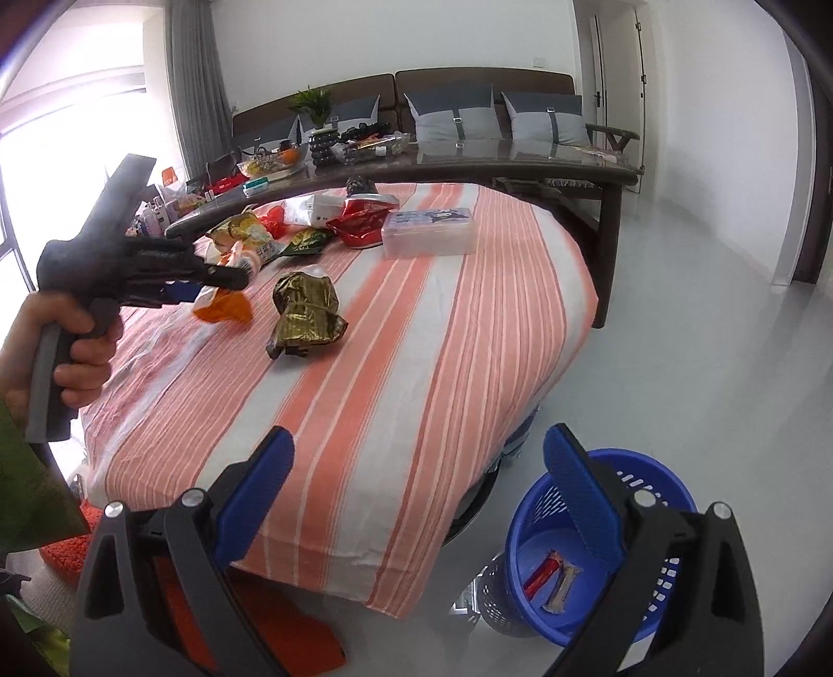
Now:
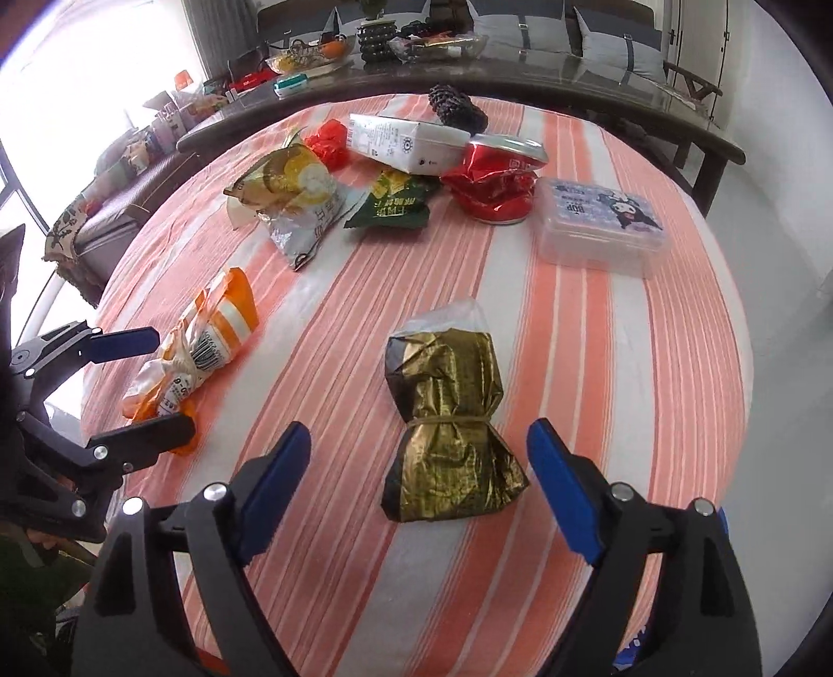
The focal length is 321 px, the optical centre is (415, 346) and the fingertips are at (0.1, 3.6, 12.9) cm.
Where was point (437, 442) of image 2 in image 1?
[294, 310]
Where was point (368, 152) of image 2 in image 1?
[293, 221]
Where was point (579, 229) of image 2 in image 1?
[400, 230]
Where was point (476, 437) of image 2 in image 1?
[318, 311]
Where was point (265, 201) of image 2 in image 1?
[229, 244]
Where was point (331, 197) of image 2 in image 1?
[266, 243]
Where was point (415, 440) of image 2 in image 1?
[284, 314]
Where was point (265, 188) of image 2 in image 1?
[229, 235]
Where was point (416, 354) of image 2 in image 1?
[285, 282]
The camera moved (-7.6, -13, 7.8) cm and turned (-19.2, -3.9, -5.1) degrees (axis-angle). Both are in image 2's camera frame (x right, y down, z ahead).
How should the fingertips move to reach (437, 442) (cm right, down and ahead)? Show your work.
In image 1: (294, 310)
Lens distortion: small
Without the rotation = (294, 310) rotated by (19.2, 3.9, 5.1) degrees = (316, 184)
Parallax in y = 184 - 442 = -258 px
Pixels from centre = 184 - 346 = -162 px
Depth = (focal length * move down - pixels from centre * move ahead) / parallax = (321 * (-13) - (-162) * 7.8) / (-258) = (-4173 - (-1263.6)) / (-258) = -2909.4 / (-258) = 11.3 cm
Right of the camera = (x - centre x) * depth / focal length = (437 - 415) * 11.3 / 321 = 0.8 cm
Down from the camera = (y - centre y) * depth / focal length = (442 - 346) * 11.3 / 321 = 3.4 cm
From the fingertips = (right, down, depth) - fingertips = (0.8, 3.4, 11.3) - (0.1, 3.6, 12.9) = (0.7, -0.2, -1.6) cm
Would the fingertips close on that exact spot? yes
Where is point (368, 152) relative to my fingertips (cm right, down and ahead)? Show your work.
In image 1: (293, 221)
Lens distortion: large, but it has little effect on this depth
Without the rotation = (293, 221) rotated by (19.2, 3.9, 5.1) degrees = (312, 65)
Parallax in y = 65 - 152 = -87 px
Pixels from centre = 65 - 346 = -281 px
Depth = (focal length * move down - pixels from centre * move ahead) / parallax = (321 * (-13) - (-281) * 7.8) / (-87) = (-4173 - (-2191.8)) / (-87) = -1981.2 / (-87) = 22.8 cm
Right of the camera: about -3.9 cm
Down from the camera: about -16.1 cm
From the fingertips = (right, down, depth) - fingertips = (-3.9, -16.1, 22.8) - (0.1, 3.6, 12.9) = (-4.0, -19.7, 9.9) cm
Would the fingertips close on that exact spot? no
